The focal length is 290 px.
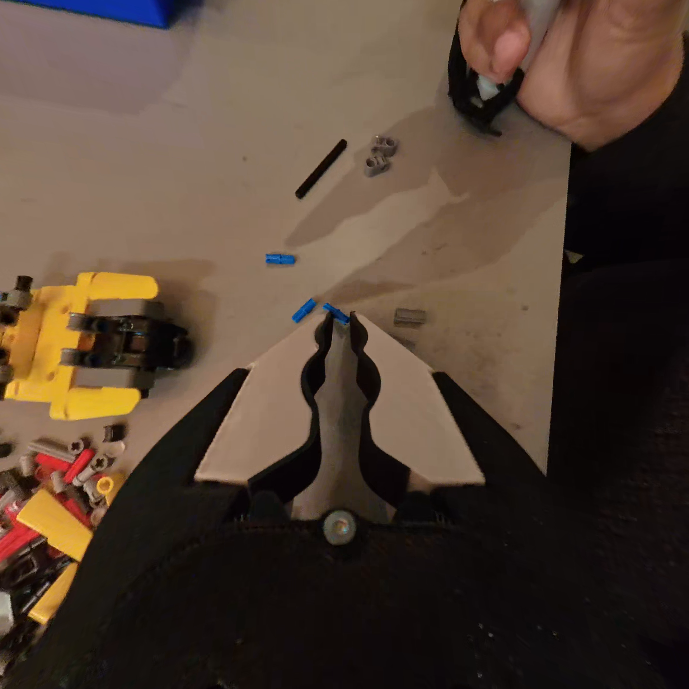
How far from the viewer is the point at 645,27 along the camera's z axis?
11.9 cm

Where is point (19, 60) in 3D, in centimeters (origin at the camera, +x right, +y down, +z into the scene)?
(-19.9, -17.4, 17.7)

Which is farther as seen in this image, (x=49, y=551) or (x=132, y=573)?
(x=49, y=551)

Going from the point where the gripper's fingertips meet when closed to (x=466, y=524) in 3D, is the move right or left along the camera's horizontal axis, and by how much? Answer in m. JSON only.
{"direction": "right", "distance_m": 0.024}

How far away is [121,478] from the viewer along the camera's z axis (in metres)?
0.142

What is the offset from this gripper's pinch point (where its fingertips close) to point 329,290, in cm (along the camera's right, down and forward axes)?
(-0.9, -1.7, 1.3)

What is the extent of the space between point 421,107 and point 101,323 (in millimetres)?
225

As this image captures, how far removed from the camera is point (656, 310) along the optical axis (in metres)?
0.155

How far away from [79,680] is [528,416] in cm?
18.3

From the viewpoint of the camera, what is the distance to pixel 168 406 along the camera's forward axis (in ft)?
0.495

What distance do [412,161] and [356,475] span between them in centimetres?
18.9

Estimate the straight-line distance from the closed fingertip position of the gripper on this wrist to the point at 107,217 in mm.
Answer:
148

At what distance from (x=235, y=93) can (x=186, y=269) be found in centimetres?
11.9

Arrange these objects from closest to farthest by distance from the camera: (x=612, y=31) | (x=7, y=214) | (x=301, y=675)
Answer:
(x=301, y=675) → (x=612, y=31) → (x=7, y=214)

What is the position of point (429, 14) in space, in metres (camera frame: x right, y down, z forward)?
(0.058, -0.227, 0.199)

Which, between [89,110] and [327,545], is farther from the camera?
[89,110]

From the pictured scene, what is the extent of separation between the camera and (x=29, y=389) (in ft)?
0.443

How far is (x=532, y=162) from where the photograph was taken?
0.608 ft

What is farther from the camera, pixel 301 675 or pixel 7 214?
pixel 7 214

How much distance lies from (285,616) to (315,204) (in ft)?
0.593

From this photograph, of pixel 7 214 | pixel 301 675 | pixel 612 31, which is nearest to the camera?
pixel 301 675

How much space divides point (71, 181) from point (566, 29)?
280 millimetres

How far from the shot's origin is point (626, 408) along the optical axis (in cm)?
13.9

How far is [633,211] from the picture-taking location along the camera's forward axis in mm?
194

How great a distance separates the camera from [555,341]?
0.167 meters

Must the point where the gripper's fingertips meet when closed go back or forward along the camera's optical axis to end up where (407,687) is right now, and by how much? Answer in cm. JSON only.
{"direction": "back", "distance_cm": 11.6}

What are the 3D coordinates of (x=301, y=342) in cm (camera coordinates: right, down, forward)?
(-1.6, -0.1, 11.0)
